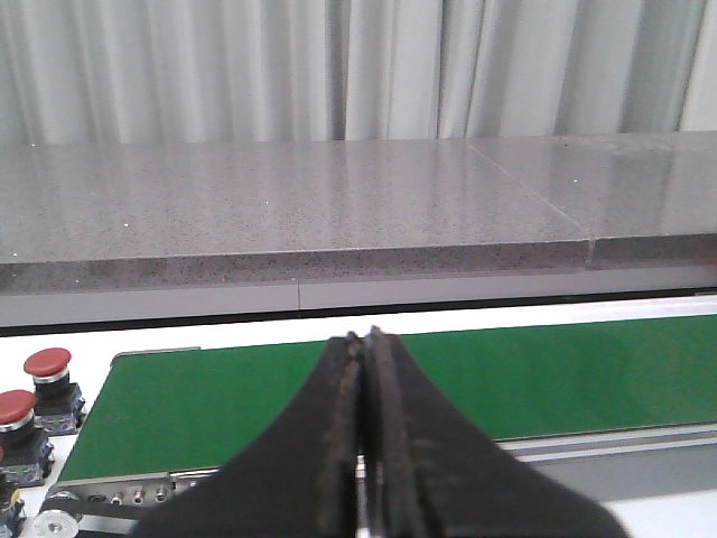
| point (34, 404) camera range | 45cm. |
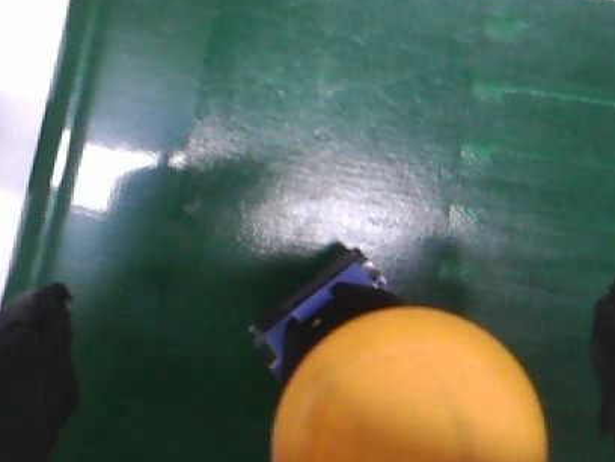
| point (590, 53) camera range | 18cm. |
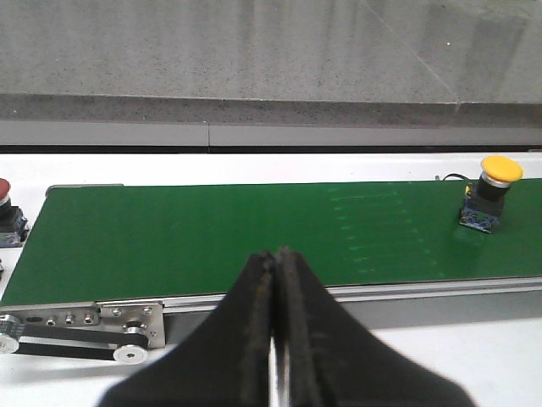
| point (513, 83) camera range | 68cm. |
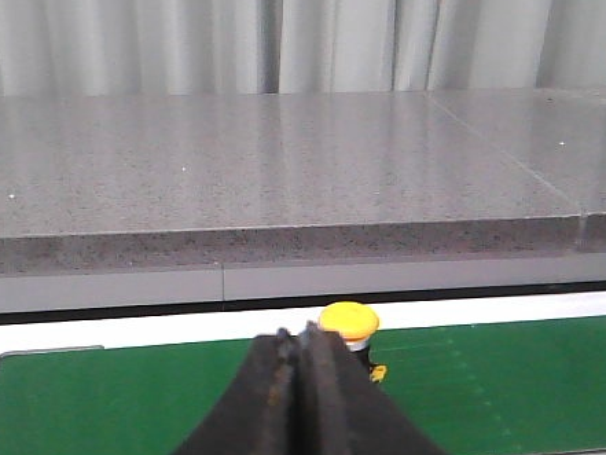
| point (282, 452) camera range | 8cm. |
